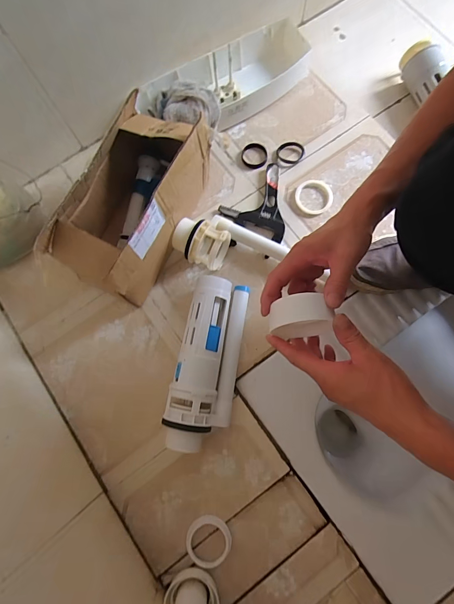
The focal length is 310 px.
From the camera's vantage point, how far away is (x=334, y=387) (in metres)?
0.33

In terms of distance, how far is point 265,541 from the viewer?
0.50 metres

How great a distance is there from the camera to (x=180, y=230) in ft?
1.84

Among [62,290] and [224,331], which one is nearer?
[224,331]

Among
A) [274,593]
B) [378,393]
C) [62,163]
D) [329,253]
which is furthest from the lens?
[62,163]

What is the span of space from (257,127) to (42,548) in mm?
783

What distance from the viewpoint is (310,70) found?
2.292ft

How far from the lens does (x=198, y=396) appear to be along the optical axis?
0.48 m

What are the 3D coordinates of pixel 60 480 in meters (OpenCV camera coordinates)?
(-0.240, 0.259, 0.453)

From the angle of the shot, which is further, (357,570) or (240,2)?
(240,2)

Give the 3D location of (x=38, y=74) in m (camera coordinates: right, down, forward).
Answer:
(-0.302, -0.366, 0.503)

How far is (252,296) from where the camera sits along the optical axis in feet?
1.90

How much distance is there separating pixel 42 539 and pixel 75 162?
0.65m

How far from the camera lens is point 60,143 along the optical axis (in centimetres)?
61.5

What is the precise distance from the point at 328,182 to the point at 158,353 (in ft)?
1.57

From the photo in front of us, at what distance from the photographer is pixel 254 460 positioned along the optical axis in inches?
20.89

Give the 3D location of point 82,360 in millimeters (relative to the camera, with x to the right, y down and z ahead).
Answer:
(-260, 106, 563)

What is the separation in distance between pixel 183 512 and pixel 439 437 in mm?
419

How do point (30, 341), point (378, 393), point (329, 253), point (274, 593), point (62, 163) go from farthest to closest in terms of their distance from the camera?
1. point (62, 163)
2. point (30, 341)
3. point (274, 593)
4. point (329, 253)
5. point (378, 393)

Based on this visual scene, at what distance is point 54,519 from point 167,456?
177mm

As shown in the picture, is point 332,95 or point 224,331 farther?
point 332,95

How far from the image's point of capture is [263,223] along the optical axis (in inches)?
24.36

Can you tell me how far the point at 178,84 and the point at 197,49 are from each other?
19.0 cm
